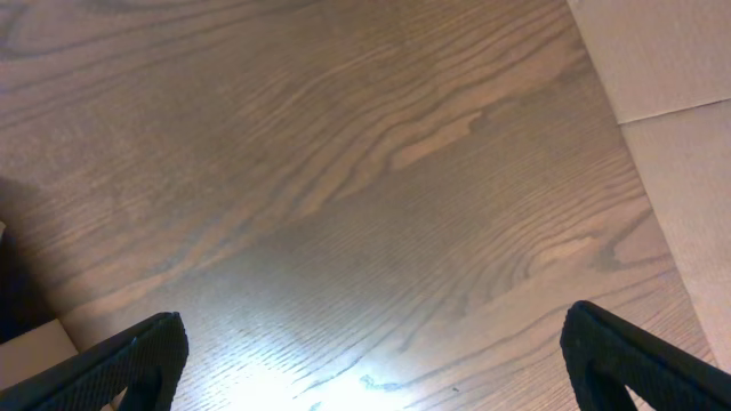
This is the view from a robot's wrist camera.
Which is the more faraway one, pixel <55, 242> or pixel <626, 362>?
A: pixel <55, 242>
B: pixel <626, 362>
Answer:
A
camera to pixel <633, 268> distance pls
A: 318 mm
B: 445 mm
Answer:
B
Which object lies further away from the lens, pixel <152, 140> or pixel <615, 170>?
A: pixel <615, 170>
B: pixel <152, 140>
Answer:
A
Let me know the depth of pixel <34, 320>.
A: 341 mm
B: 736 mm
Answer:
A
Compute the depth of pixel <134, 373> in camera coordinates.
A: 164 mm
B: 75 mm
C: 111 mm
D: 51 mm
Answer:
B
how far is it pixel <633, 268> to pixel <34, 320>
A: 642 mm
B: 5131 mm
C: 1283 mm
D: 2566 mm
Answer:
A
